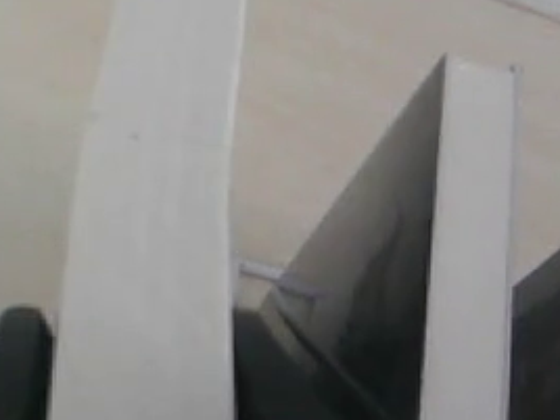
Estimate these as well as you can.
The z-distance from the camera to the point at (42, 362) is ten centimetres.
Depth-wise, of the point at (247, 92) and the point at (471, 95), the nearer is the point at (471, 95).
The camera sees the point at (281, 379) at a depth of ten centimetres.
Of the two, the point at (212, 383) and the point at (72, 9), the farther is the point at (72, 9).
